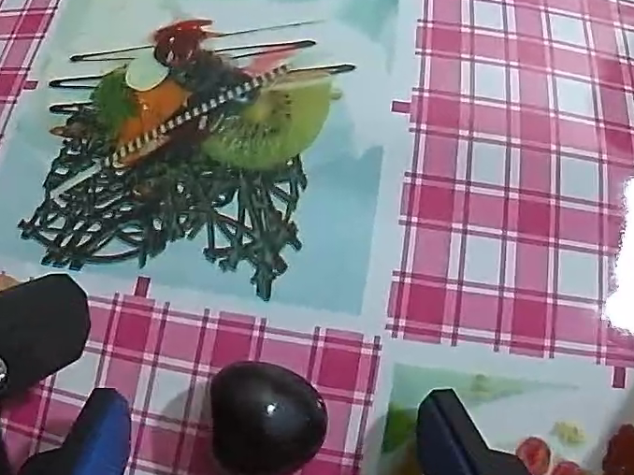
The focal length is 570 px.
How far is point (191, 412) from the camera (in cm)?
13.5
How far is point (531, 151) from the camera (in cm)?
14.2
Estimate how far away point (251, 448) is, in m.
0.114
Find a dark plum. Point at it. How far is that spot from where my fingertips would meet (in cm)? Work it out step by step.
Where the fingertips would meet: pixel (273, 411), depth ≈ 12.9 cm
Dark plum: pixel (268, 422), depth ≈ 11.3 cm
Ahead = object depth − fingertip depth = 11.3 − 12.9 = -1.6 cm
Right of the fingertips ≈ -0.1 cm
Down from the fingertips ≈ -0.2 cm
Total distance = √(ahead² + right² + down²) = √((-1.6)² + (-0.1)² + (-0.2)²) = 1.6 cm
